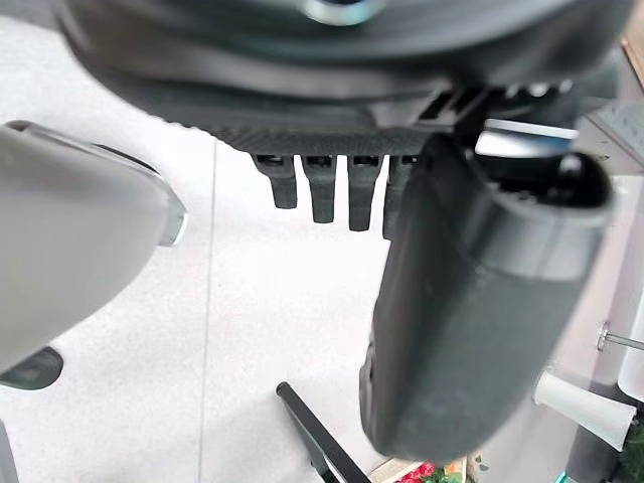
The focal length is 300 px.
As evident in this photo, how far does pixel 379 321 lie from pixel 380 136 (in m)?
0.04

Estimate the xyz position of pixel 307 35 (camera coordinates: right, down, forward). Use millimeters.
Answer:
(-5, -30, 43)

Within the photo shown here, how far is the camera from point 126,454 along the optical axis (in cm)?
50.5

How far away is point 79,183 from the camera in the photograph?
0.12 meters

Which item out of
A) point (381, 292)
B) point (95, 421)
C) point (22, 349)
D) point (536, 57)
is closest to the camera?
point (536, 57)

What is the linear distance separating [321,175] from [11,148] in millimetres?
105

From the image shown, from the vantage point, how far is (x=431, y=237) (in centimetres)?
5.4

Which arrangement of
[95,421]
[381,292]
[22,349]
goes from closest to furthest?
1. [381,292]
2. [22,349]
3. [95,421]

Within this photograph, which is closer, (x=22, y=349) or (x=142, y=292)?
(x=22, y=349)

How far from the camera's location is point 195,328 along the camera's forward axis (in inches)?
21.10

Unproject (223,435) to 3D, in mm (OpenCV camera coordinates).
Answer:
(-232, 368, 607)

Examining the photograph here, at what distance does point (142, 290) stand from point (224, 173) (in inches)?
8.90

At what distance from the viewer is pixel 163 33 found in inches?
1.72

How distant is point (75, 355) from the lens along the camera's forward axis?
1.446 ft

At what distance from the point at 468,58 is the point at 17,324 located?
15.4cm

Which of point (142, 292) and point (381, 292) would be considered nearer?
point (381, 292)

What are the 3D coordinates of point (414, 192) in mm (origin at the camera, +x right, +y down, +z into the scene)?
(15, -11, 60)

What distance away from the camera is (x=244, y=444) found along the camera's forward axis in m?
0.64

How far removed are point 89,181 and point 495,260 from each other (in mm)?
156

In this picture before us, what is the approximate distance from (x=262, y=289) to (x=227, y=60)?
1.899 feet

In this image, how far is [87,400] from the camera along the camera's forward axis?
461 millimetres

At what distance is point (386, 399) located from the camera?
0.07 meters

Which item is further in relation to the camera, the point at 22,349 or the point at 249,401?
the point at 249,401
